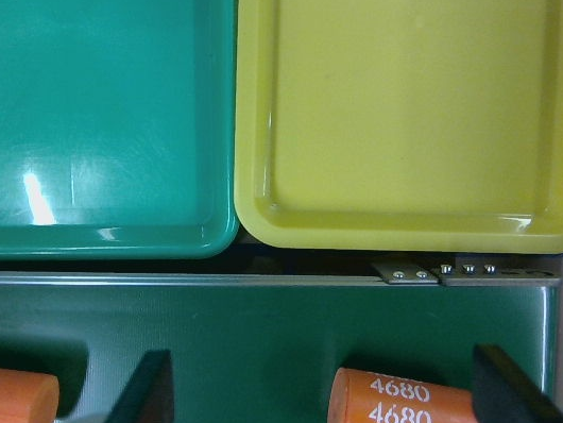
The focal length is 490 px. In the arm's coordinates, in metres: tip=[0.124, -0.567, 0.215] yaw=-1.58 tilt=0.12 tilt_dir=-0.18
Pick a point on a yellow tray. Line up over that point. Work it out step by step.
Yellow tray: pixel (425, 66)
Spot straight below the gripper: (294, 257)
Error right in the image ~ 0.101 m
Error up in the image ~ 0.142 m
Image right, in the arm's axes = (cos(yaw), sin(yaw)) = (cos(-1.58), sin(-1.58)) = (-0.009, -1.000)
Image up, in the arm's axes = (-sin(yaw), cos(yaw)) = (1.000, -0.009)
Move = error right * image right + error up * image up = 0.101 * (-0.009, -1.000) + 0.142 * (1.000, -0.009) = (0.141, -0.102) m
New position = tip + move = (0.124, -0.567) + (0.141, -0.102) = (0.265, -0.669) m
Length of the move = sqrt(0.141**2 + (-0.102)**2) = 0.174 m
Already lined up (within 0.02 m)? 0.174 >= 0.02, so no
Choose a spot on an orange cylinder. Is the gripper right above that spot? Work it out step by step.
Orange cylinder: pixel (371, 404)
Spot straight below the gripper: (294, 257)
Error right in the image ~ 0.039 m
Error up in the image ~ -0.069 m
Image right, in the arm's axes = (cos(yaw), sin(yaw)) = (cos(-1.58), sin(-1.58)) = (-0.009, -1.000)
Image up, in the arm's axes = (-sin(yaw), cos(yaw)) = (1.000, -0.009)
Move = error right * image right + error up * image up = 0.039 * (-0.009, -1.000) + (-0.069) * (1.000, -0.009) = (-0.069, -0.038) m
New position = tip + move = (0.124, -0.567) + (-0.069, -0.038) = (0.055, -0.605) m
Length of the move = sqrt((-0.069)**2 + (-0.038)**2) = 0.079 m
Lined up (within 0.02 m)? 0.079 >= 0.02, so no
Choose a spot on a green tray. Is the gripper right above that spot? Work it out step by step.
Green tray: pixel (87, 36)
Spot straight below the gripper: (294, 257)
Error right in the image ~ -0.149 m
Error up in the image ~ 0.168 m
Image right, in the arm's axes = (cos(yaw), sin(yaw)) = (cos(-1.58), sin(-1.58)) = (-0.009, -1.000)
Image up, in the arm's axes = (-sin(yaw), cos(yaw)) = (1.000, -0.009)
Move = error right * image right + error up * image up = -0.149 * (-0.009, -1.000) + 0.168 * (1.000, -0.009) = (0.169, 0.147) m
New position = tip + move = (0.124, -0.567) + (0.169, 0.147) = (0.293, -0.420) m
Length of the move = sqrt(0.169**2 + 0.147**2) = 0.224 m
Lined up (within 0.02 m)? 0.224 >= 0.02, so no
